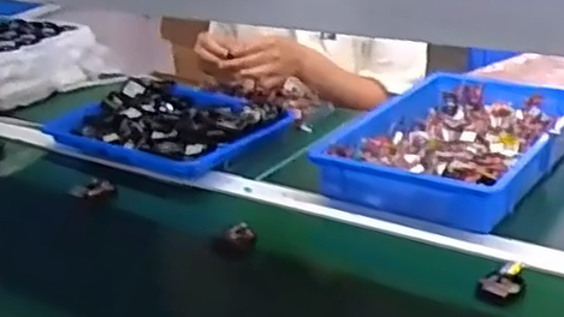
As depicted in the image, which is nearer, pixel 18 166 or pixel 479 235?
pixel 479 235

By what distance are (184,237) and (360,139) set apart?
0.88 meters

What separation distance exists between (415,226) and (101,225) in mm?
844

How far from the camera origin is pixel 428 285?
1321mm

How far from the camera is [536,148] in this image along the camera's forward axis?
0.98 m

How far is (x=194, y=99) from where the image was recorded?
132.5cm

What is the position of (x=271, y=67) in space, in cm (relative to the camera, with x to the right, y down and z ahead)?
(-1.7, -13.8, 126.4)

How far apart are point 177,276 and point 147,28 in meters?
0.86

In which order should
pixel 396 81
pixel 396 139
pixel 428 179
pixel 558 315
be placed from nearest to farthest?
pixel 558 315 < pixel 428 179 < pixel 396 139 < pixel 396 81

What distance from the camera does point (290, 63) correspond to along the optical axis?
124.6 cm

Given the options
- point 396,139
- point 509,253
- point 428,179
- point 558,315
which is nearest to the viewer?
point 558,315

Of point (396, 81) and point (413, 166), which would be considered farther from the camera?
point (396, 81)

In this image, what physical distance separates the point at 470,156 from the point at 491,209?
0.12 meters

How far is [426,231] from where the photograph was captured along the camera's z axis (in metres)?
0.97

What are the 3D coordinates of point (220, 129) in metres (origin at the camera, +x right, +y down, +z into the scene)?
(-0.085, -0.041, 1.154)

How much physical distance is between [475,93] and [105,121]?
1.808ft

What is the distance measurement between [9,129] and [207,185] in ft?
1.25

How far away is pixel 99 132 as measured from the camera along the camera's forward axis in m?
1.25

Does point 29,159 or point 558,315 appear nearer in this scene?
point 558,315

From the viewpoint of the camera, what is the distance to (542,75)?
2.56 metres

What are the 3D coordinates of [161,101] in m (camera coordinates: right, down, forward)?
(-0.187, -0.089, 1.290)

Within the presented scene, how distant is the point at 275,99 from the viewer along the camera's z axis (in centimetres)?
127.8

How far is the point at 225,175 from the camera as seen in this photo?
108.4 cm
